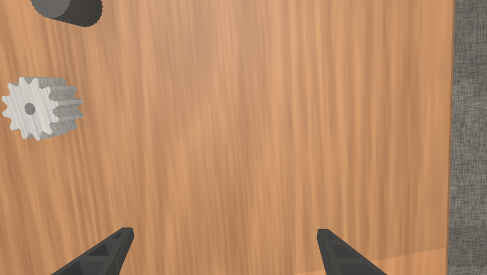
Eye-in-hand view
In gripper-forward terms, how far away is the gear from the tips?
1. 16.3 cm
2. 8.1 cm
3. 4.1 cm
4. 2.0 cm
3.

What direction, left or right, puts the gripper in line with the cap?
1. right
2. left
2.

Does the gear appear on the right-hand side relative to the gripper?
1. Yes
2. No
2.

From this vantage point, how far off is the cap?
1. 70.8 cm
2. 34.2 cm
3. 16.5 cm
3.

